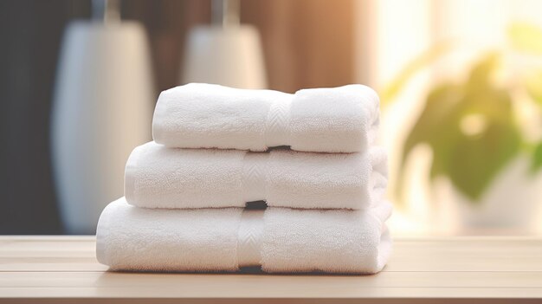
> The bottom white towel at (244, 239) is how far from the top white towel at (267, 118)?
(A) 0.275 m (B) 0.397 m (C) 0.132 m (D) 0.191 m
(C) 0.132 m
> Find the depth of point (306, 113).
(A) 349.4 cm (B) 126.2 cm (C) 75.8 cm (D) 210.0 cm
(B) 126.2 cm
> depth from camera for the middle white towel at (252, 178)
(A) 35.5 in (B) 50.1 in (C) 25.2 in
(B) 50.1 in
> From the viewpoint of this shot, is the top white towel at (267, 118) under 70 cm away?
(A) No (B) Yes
(A) No
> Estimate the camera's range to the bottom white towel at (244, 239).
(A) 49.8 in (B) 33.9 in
(A) 49.8 in
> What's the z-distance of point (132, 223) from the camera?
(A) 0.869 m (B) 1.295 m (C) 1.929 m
(B) 1.295 m
